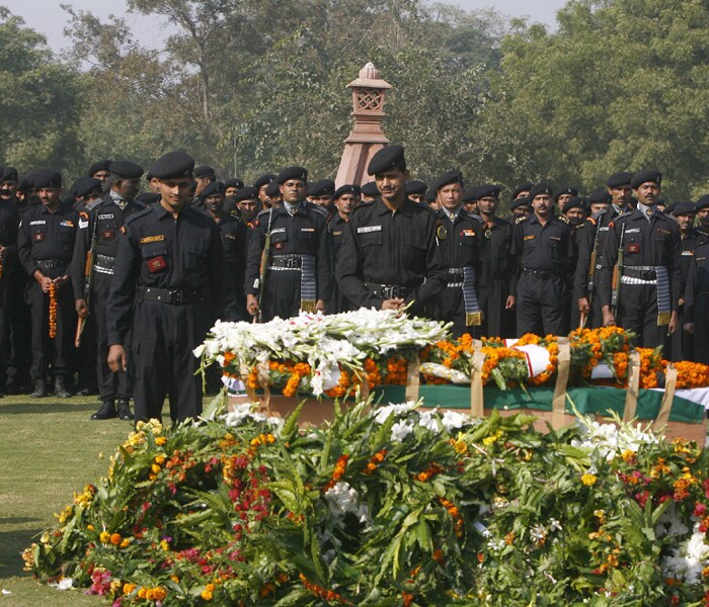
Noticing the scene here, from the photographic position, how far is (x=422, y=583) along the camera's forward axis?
6.54 metres

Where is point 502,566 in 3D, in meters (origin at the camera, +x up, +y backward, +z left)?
(-1.16, -6.61, -0.65)

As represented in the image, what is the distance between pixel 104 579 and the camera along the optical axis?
7059 millimetres

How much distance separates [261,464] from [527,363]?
5.29 feet

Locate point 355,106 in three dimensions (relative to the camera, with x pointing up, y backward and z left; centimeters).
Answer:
(355, -2697, -1)

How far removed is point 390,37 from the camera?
5009 cm

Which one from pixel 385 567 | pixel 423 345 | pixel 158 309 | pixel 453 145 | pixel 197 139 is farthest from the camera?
pixel 197 139

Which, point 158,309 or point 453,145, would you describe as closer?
point 158,309

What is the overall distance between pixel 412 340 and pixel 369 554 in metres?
1.36

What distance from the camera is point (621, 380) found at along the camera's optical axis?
318 inches

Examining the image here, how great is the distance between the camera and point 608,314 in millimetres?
14734

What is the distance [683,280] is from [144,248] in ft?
29.4

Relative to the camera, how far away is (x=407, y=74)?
40.7 m

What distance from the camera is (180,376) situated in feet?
31.9

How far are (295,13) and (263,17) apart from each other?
1.26 m

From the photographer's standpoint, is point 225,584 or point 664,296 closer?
point 225,584

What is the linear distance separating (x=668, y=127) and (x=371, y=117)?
59.8 ft

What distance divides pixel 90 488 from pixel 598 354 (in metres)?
2.74

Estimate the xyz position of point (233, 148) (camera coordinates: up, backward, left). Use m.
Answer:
(5.45, -52.56, 4.25)

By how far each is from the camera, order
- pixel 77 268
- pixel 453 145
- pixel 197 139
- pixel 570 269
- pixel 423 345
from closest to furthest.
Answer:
1. pixel 423 345
2. pixel 77 268
3. pixel 570 269
4. pixel 453 145
5. pixel 197 139

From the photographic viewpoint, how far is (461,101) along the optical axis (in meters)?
41.2

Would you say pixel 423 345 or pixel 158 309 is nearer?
pixel 423 345

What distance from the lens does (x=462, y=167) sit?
41.7 m
